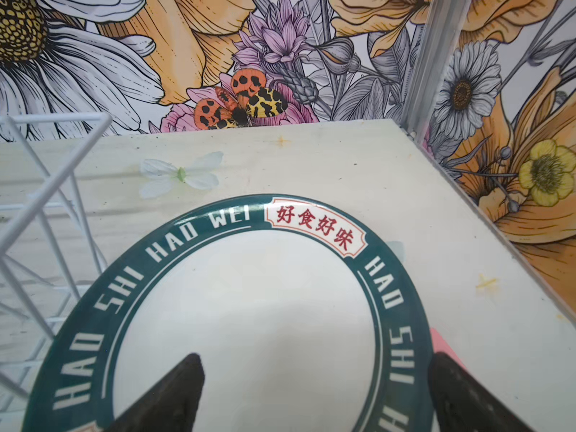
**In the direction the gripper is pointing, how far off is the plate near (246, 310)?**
About 6.4 cm, forward only.

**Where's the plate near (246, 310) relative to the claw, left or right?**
Left.

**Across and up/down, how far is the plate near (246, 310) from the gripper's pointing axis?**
Move 4.6 cm to the left and 3.5 cm down.

